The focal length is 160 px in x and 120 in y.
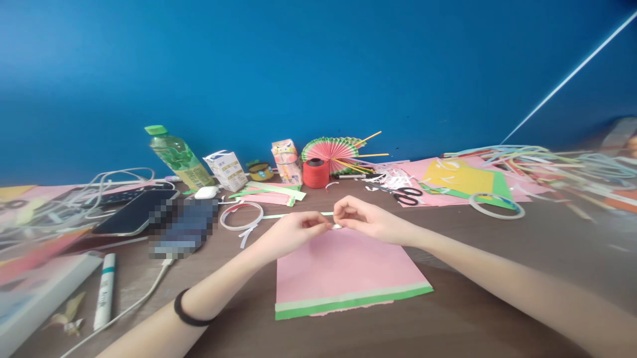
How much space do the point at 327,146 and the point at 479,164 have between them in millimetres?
474

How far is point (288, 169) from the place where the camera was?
0.434 meters

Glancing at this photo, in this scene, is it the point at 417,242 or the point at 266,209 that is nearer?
the point at 417,242

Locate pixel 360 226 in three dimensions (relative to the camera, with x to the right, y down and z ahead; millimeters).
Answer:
(67, 87, 225)

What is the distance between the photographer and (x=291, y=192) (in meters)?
0.394

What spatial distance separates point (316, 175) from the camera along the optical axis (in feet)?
1.271

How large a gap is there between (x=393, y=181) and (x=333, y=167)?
16.9cm

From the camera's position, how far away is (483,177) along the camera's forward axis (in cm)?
42.4

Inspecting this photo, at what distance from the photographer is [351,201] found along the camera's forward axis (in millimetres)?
229

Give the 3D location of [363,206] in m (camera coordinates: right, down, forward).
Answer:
(0.072, 0.049, 0.224)

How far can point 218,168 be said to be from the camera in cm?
35.7

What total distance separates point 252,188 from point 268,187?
4.4 cm

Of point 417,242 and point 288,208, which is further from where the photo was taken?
point 288,208

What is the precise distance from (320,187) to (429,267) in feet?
0.926

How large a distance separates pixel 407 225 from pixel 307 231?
13.2 centimetres

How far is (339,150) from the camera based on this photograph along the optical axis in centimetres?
38.8

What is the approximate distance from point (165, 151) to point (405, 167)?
61.2 centimetres

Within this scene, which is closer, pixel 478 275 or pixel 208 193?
pixel 478 275

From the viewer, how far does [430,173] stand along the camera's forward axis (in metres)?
0.451

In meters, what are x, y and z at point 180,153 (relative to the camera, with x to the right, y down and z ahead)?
(-0.287, -0.077, 0.343)

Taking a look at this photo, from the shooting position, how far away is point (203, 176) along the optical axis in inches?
16.33
